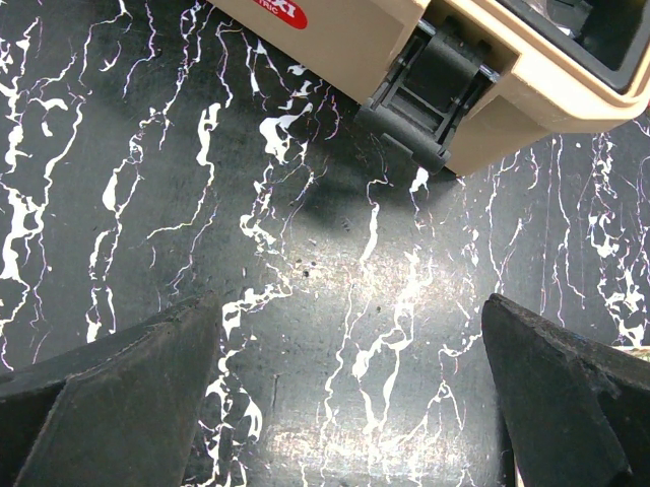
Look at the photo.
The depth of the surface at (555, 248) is 38.2 cm.
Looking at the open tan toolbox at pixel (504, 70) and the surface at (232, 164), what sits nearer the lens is the open tan toolbox at pixel (504, 70).
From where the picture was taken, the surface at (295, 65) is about 37.1 cm away.
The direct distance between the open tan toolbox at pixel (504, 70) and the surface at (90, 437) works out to 22.3 cm.
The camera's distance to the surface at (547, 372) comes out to 9.6 cm.
